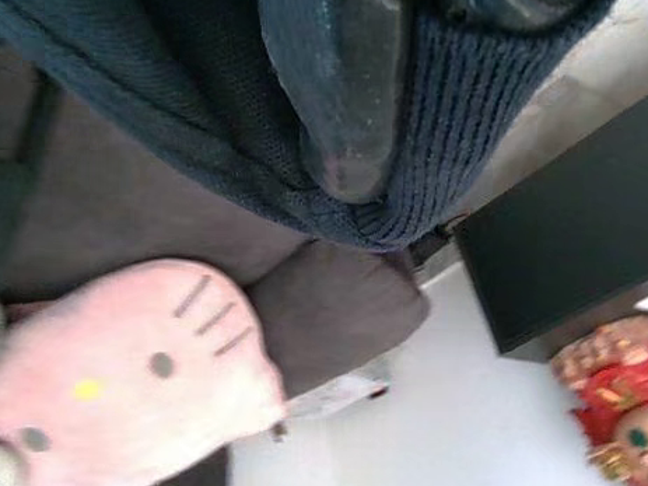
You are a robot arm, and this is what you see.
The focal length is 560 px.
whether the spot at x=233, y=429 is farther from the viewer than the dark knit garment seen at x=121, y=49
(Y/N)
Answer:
Y.
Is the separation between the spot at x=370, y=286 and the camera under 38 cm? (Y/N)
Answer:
N.
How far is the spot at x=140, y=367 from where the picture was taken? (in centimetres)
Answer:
About 73.1 cm.
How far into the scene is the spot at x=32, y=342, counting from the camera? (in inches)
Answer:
About 27.5 in.
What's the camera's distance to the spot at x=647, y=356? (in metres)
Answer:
About 1.072 m.
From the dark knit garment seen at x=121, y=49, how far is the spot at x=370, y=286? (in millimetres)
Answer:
About 787 mm.
